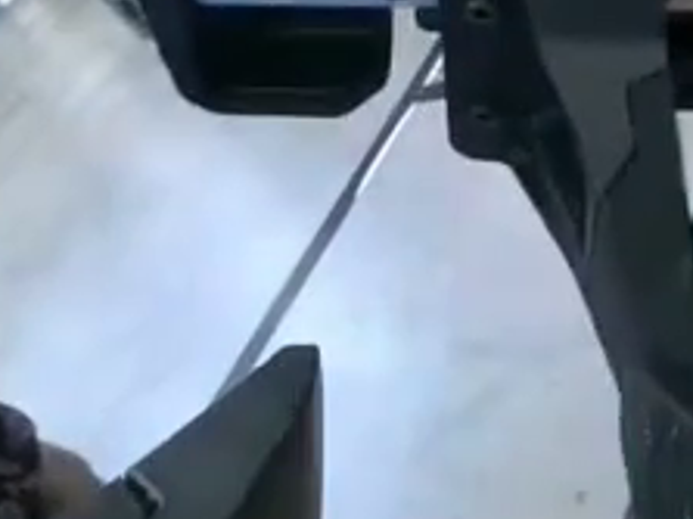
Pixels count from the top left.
additional distance the spot at x=358, y=293 beyond the spot at x=557, y=396 = 56 cm
additional distance the spot at x=110, y=334 beyond the spot at x=383, y=501 = 108 cm
additional distance the spot at x=94, y=334 beyond the spot at x=442, y=330 = 94 cm
depth at the spot at x=69, y=405 = 280 cm
Euclidean distance the spot at x=69, y=405 to the spot at x=442, y=330 = 124 cm
